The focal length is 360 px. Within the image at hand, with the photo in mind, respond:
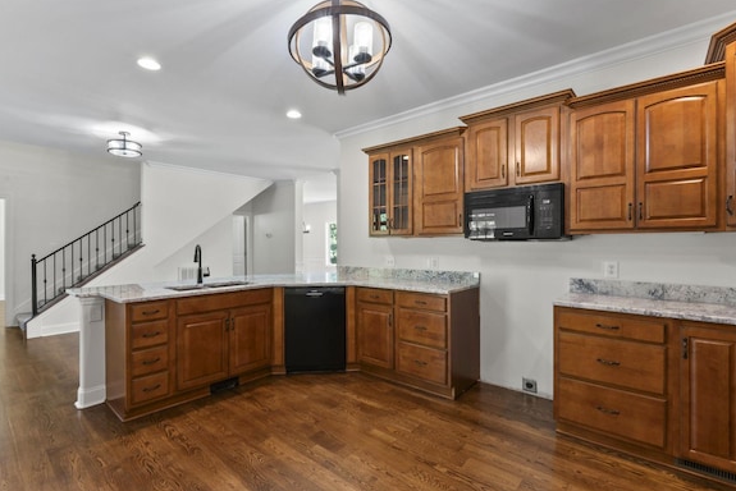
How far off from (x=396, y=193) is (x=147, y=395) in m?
2.68

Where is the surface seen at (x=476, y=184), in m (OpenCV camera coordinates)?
(0.91, -0.51, 2.95)

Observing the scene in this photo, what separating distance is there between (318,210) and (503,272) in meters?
8.91

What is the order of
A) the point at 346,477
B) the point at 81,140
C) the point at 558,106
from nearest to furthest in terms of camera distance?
the point at 346,477 < the point at 558,106 < the point at 81,140

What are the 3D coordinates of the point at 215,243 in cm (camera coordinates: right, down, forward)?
(-324, -4, 777)

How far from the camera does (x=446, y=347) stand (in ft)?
9.58

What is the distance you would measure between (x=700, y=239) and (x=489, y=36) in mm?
1915

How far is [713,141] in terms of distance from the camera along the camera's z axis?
198cm

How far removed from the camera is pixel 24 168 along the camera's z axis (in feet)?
18.3

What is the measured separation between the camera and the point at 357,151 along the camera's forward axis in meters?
4.32

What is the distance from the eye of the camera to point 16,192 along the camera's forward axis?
5.52m

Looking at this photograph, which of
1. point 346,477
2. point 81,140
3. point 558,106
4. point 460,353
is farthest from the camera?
point 81,140

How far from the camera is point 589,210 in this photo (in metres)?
2.41

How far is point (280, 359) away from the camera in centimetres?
355

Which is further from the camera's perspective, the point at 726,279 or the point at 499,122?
the point at 499,122

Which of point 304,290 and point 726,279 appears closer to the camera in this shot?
point 726,279

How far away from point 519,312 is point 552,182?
115cm

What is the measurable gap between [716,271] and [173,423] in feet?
12.5

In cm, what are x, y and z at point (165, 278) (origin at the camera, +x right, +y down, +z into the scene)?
(-384, 62, 695)

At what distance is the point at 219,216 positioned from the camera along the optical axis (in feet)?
23.4

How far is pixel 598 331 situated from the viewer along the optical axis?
2.19 meters

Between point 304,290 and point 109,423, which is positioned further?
point 304,290

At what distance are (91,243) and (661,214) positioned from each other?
25.2ft
